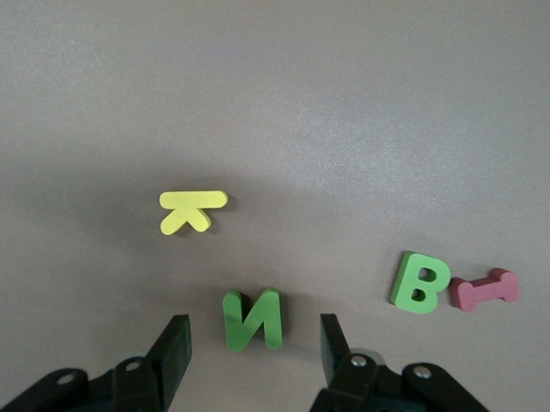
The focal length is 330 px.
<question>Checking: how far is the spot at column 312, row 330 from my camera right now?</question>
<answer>0.182 metres</answer>
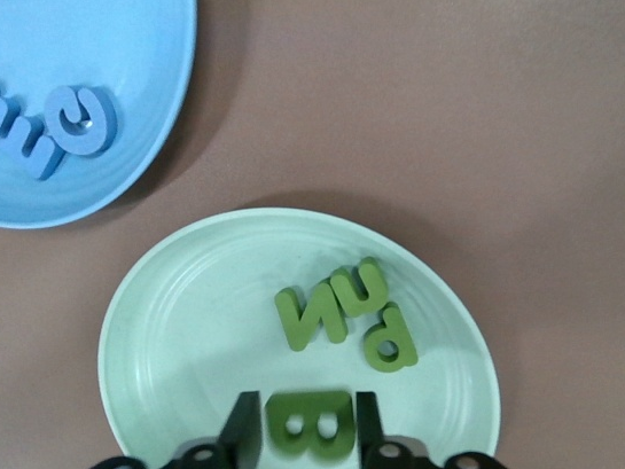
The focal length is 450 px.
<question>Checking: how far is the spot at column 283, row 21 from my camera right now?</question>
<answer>0.198 metres</answer>
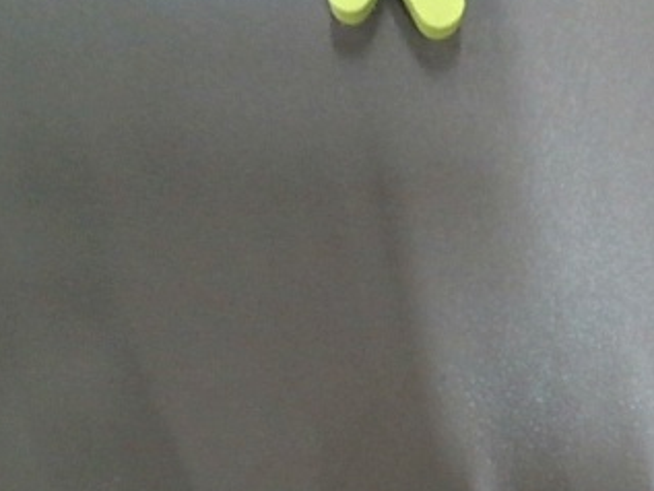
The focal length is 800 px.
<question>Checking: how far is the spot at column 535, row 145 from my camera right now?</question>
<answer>0.145 metres</answer>
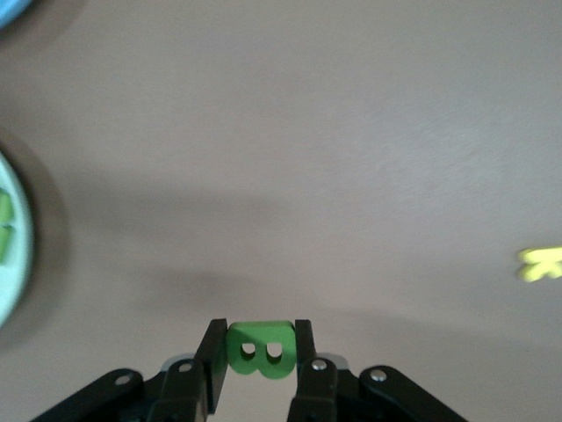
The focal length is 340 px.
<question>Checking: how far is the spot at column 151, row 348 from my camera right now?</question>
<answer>0.263 metres</answer>
